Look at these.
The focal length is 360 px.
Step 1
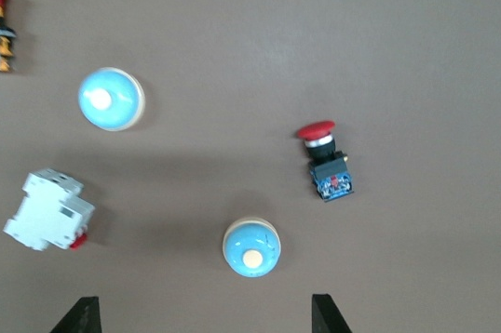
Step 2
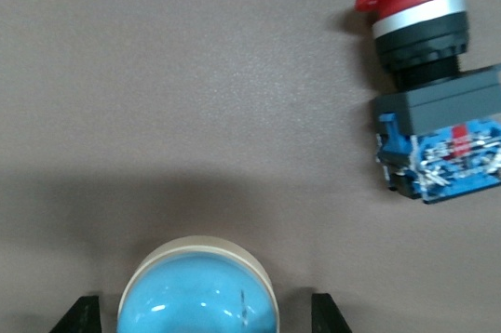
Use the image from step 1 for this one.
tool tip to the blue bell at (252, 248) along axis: 8.0 inches.
